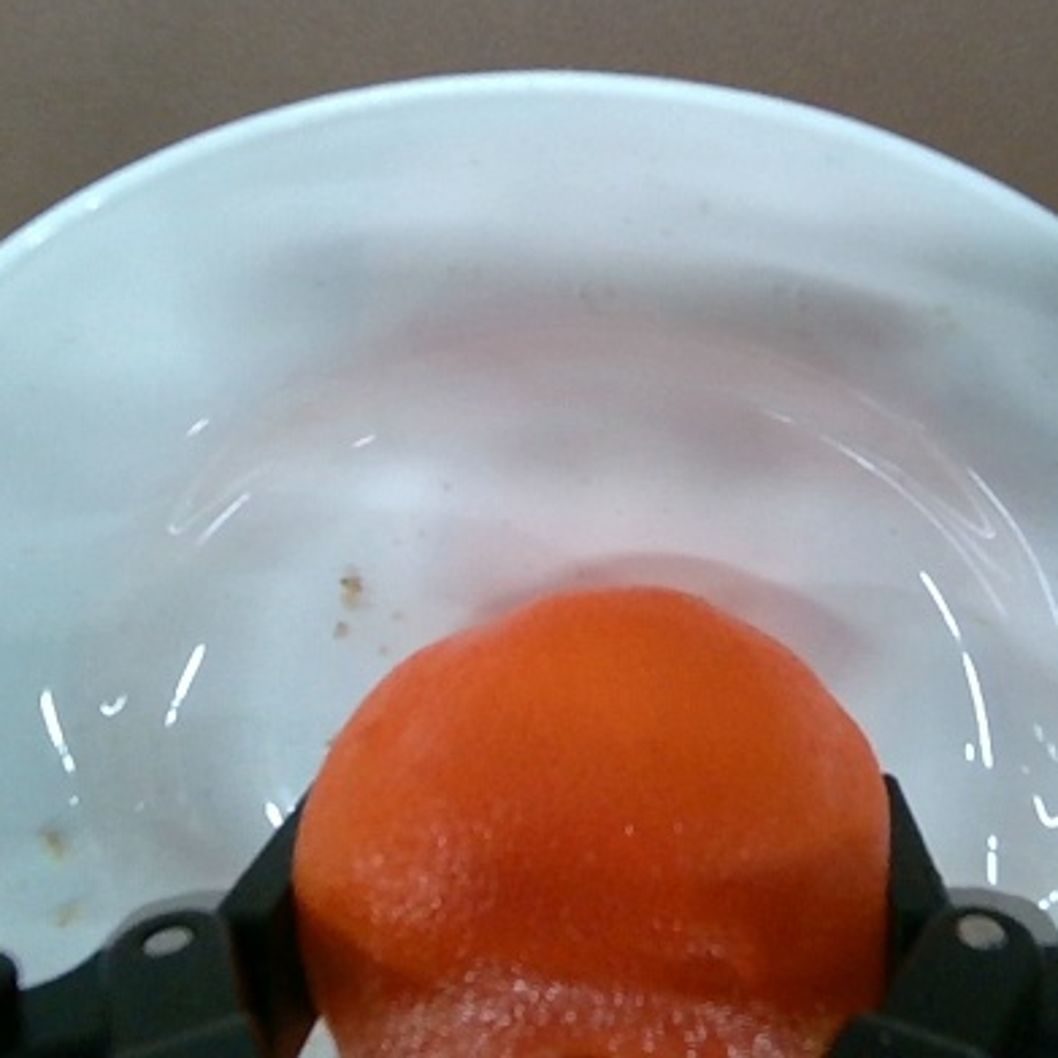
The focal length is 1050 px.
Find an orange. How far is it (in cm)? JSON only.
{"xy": [596, 799], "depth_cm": 11.2}
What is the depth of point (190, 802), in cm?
17.2
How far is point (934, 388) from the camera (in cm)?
14.8
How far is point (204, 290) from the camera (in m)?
0.133
